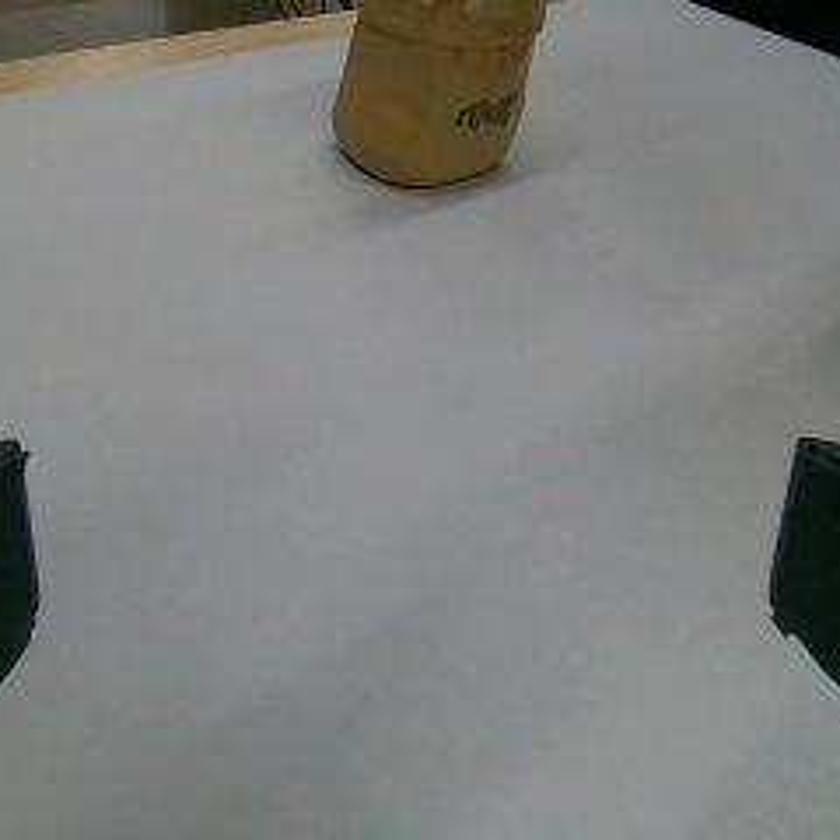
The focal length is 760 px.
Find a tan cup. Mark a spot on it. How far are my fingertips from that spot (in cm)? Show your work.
Where the fingertips would meet: at (387, 470), depth: about 11.4 cm
Tan cup: at (439, 96), depth: about 30.5 cm
Forward = object depth - fingertip depth = 30.5 - 11.4 = 19.1 cm
Right of the fingertips: about 3.7 cm
Down from the fingertips: about -13.8 cm
Distance = sqrt(forward^2 + right^2 + down^2) = sqrt(19.1^2 + 3.7^2 + (-13.8)^2) = 23.9 cm
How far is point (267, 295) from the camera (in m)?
0.27
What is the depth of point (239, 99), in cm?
38.8
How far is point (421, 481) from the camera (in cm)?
21.3
